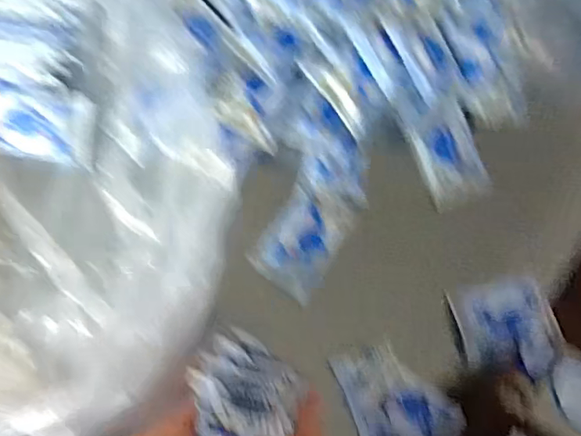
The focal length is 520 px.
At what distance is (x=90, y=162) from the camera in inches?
25.78

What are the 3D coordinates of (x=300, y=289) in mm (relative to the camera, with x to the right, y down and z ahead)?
(13, 95, 685)

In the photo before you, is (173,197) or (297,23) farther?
(297,23)

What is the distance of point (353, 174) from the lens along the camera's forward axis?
2.300 ft

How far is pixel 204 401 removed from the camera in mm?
419

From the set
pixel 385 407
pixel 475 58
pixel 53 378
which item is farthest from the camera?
pixel 475 58

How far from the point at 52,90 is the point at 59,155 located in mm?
78

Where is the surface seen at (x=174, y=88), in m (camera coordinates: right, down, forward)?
(-0.146, -0.161, 0.662)

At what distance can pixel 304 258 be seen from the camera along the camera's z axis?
2.236 feet

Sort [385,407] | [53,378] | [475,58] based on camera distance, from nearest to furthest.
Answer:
[53,378], [385,407], [475,58]

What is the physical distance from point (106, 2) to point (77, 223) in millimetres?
268

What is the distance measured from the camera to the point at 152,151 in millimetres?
657

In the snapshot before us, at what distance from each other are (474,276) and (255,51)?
1.418 feet

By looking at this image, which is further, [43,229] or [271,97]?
[271,97]

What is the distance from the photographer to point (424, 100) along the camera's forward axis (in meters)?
0.72

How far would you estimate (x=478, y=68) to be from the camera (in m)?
0.75

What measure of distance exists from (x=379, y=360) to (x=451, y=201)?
0.812 feet

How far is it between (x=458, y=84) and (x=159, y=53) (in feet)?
1.29

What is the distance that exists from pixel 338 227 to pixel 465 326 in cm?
22.3

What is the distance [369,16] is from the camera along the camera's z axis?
0.70m

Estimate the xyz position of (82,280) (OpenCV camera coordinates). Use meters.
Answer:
(-0.256, 0.076, 0.624)

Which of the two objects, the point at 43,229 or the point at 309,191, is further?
the point at 309,191

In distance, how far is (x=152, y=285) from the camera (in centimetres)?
61.7
